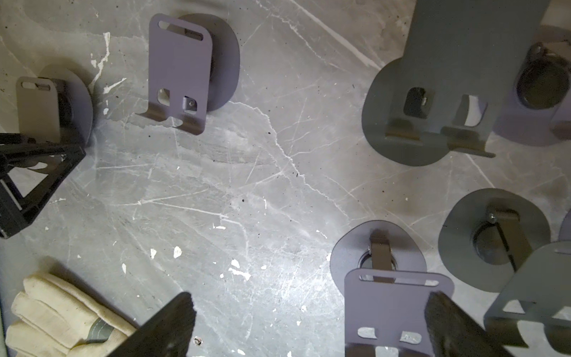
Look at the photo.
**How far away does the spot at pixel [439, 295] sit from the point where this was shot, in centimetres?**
It's 8.6 cm away.

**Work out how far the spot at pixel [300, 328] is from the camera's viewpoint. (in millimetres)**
About 253 mm.

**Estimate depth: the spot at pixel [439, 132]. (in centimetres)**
Close to 13.5 cm.

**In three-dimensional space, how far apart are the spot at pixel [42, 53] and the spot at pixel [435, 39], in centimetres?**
Close to 37.5 cm.

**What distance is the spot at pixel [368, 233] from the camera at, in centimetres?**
It's about 22.1 cm away.

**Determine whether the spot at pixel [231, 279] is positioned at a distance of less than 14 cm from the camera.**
No

